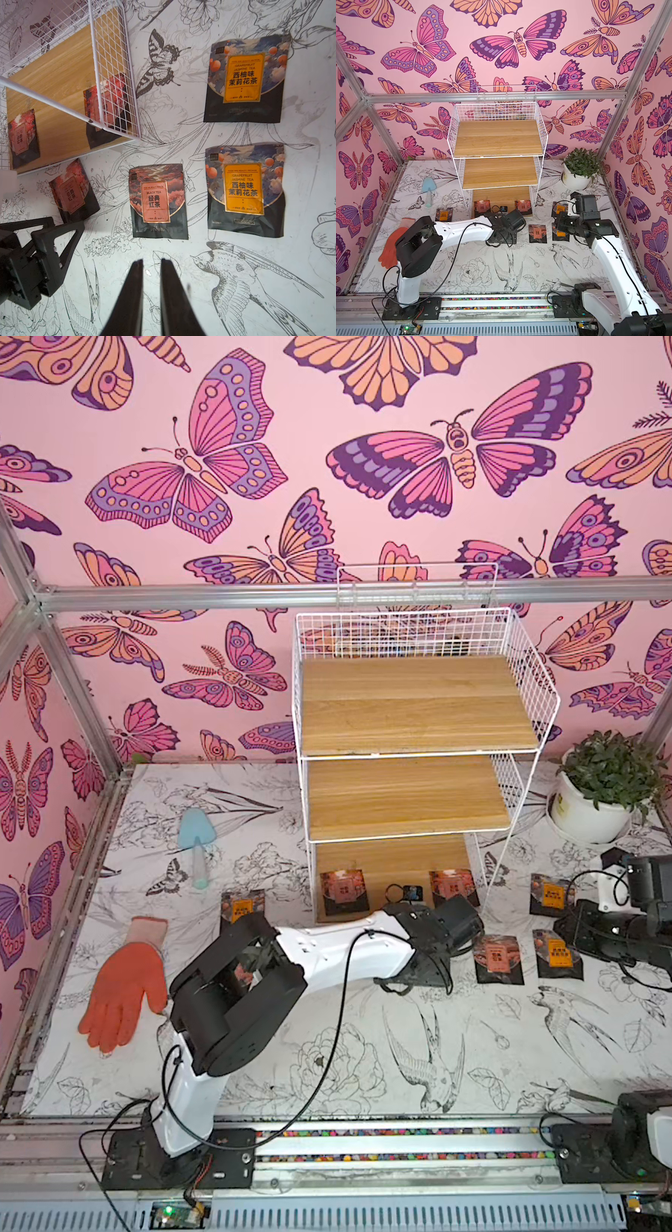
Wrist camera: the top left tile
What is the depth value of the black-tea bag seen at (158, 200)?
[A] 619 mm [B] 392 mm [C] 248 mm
C
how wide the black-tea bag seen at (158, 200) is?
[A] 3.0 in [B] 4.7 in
A
